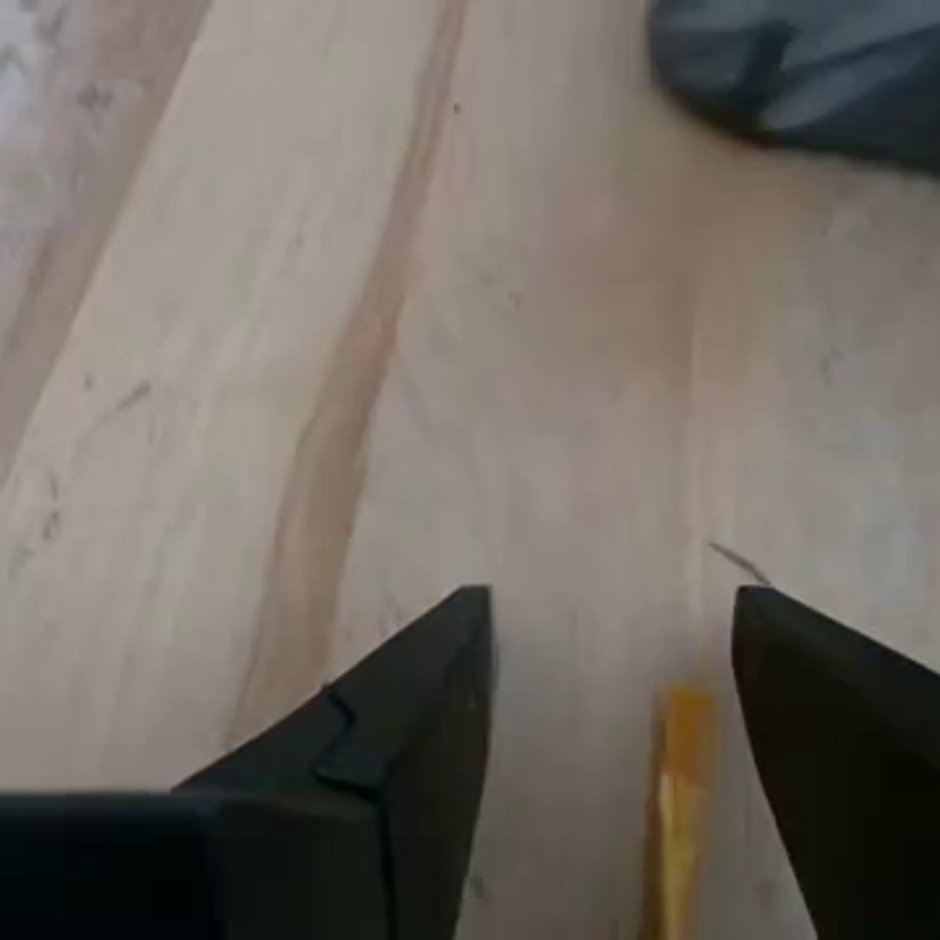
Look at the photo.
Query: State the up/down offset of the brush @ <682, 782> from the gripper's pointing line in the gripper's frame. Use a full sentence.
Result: The up/down offset of the brush @ <682, 782> from the tool axis, in the gripper's own frame, is 1.6 cm down.
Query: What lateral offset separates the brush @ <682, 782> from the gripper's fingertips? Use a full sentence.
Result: The lateral offset of the brush @ <682, 782> from the gripper fingertips is 0.8 cm to the right.
